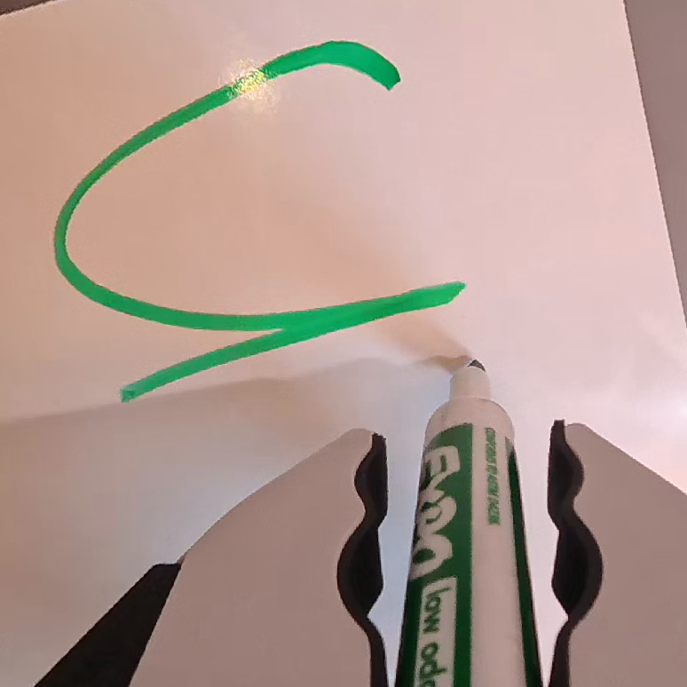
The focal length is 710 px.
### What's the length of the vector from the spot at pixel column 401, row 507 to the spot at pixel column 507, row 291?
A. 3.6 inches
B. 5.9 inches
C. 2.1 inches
C. 2.1 inches

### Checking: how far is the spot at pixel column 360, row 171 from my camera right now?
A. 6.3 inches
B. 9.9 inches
A. 6.3 inches

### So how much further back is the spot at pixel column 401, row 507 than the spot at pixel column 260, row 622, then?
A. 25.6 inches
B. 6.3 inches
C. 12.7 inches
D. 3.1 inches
D. 3.1 inches

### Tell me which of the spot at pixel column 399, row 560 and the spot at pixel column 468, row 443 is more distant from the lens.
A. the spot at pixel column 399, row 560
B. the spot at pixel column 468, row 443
A. the spot at pixel column 399, row 560

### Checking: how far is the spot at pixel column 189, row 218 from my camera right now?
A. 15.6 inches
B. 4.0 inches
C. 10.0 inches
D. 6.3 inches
D. 6.3 inches

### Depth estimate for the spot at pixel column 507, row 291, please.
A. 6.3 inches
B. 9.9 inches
A. 6.3 inches

